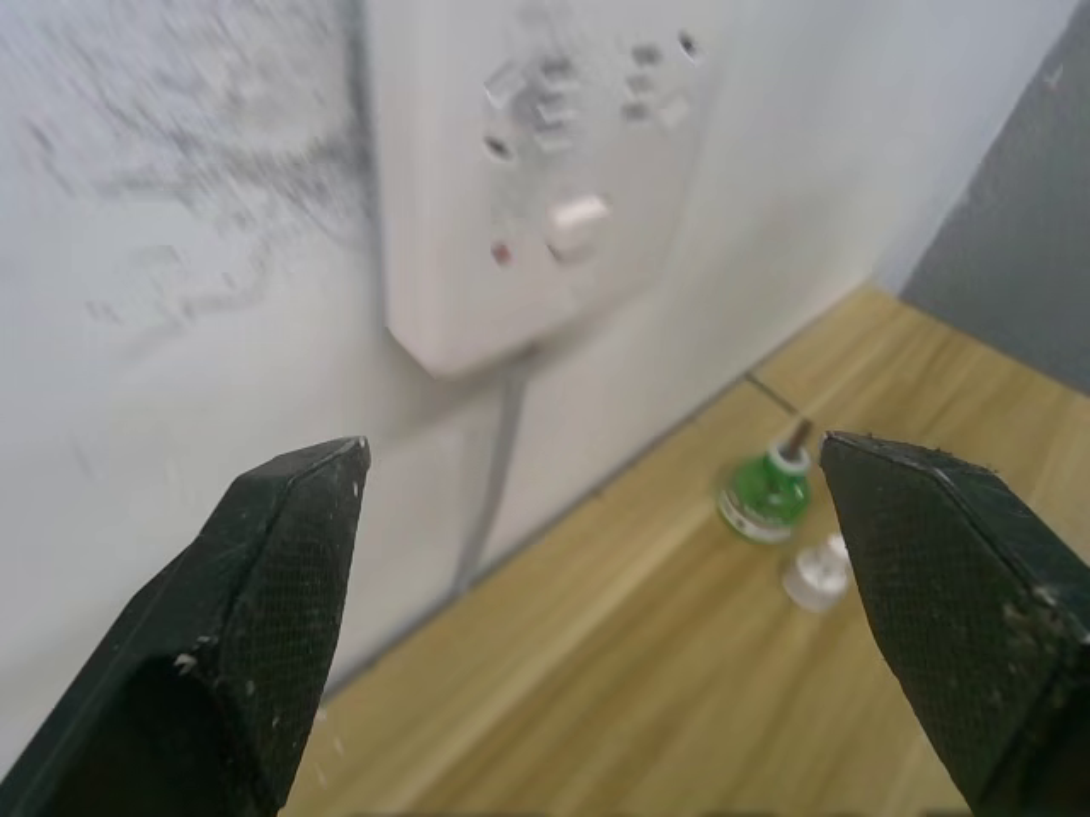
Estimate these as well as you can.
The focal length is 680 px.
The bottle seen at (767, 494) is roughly 3.8cm across.
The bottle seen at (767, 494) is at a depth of 35.9cm.
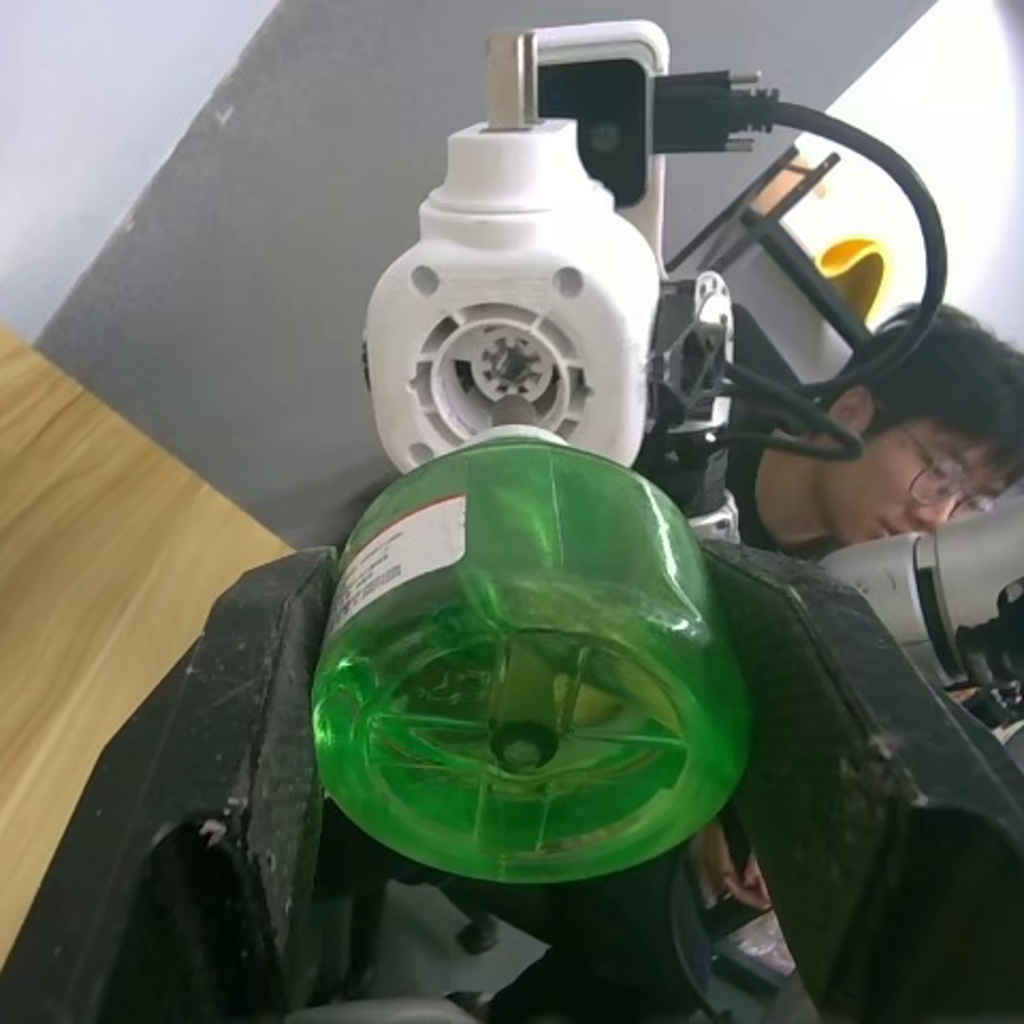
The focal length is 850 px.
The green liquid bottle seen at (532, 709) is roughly 3.8cm across.
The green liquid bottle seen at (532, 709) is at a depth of 8.0cm.
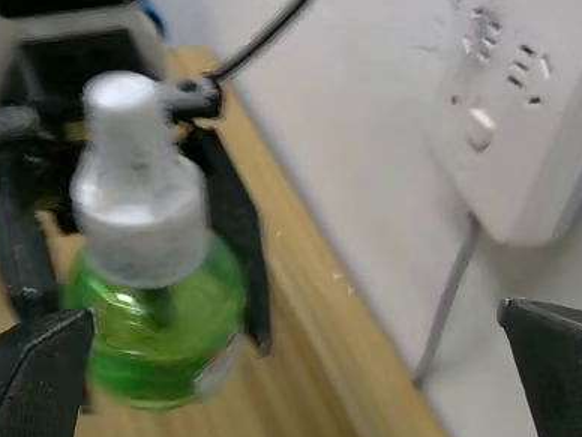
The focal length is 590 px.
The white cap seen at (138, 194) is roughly 2.9cm across.
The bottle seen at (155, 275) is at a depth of 14.0cm.
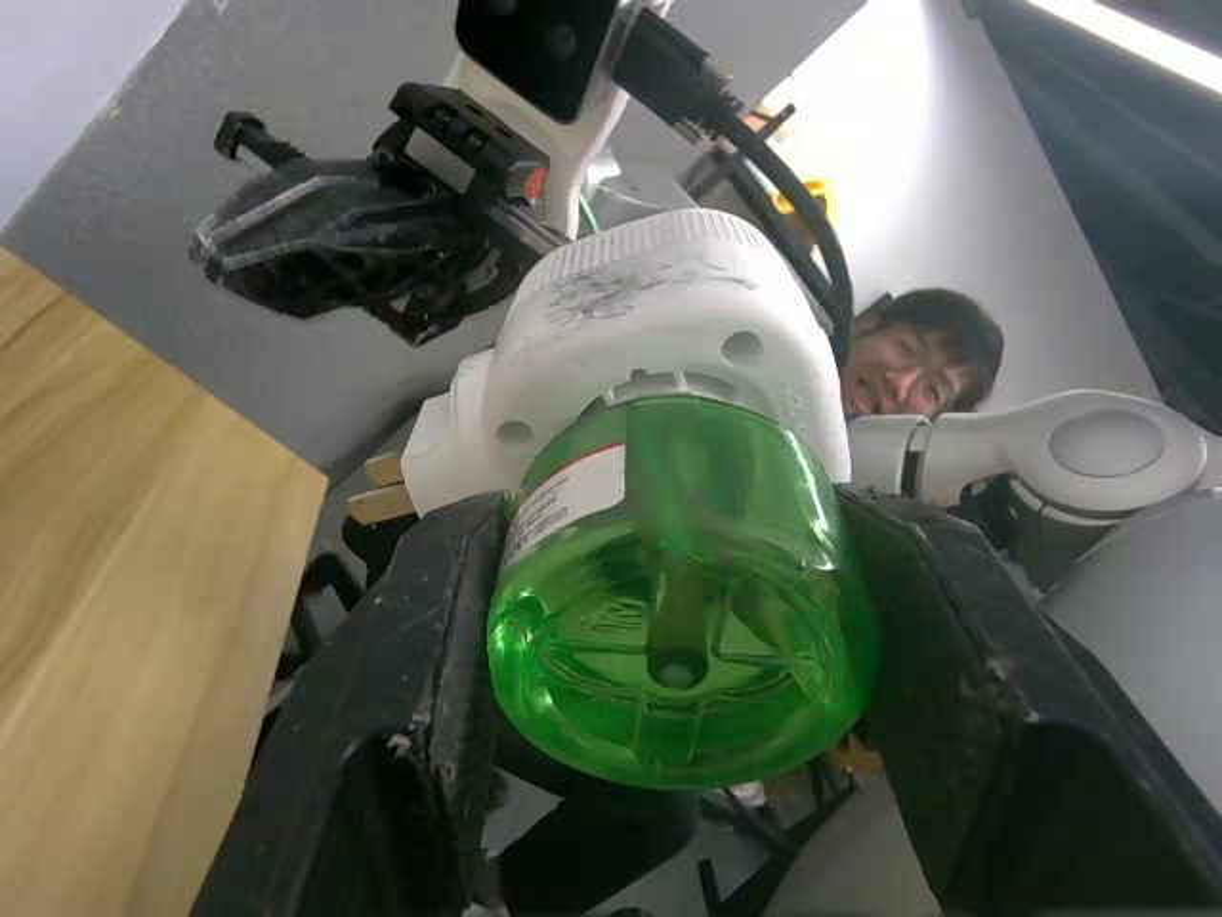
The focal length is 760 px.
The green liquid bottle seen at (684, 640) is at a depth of 7.8cm.
